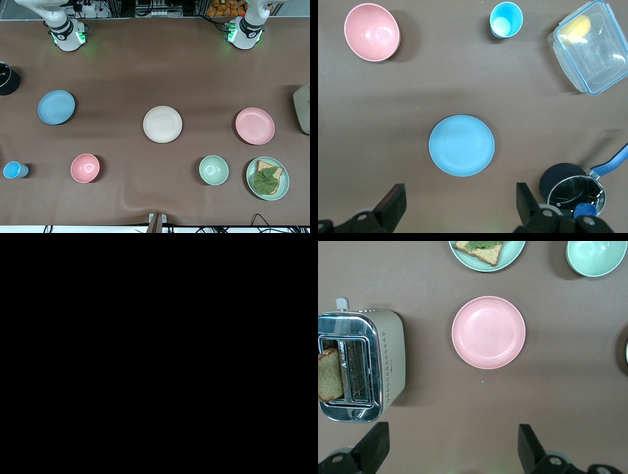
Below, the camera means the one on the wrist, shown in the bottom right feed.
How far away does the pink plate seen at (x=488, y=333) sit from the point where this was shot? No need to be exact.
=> In camera coordinates, the pink plate seen at (x=488, y=333) has a depth of 61 cm.
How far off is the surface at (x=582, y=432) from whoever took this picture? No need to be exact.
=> The distance between the lens and the surface at (x=582, y=432) is 68 cm.
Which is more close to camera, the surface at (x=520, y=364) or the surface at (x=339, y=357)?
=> Of the surface at (x=520, y=364) and the surface at (x=339, y=357), the shallower in depth is the surface at (x=339, y=357).
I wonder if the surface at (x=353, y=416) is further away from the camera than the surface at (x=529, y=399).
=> no
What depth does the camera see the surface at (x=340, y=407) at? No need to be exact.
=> Relative to the camera, the surface at (x=340, y=407) sits at a depth of 49 cm.
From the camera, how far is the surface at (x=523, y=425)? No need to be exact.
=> From where the picture was taken, the surface at (x=523, y=425) is about 14 cm away.
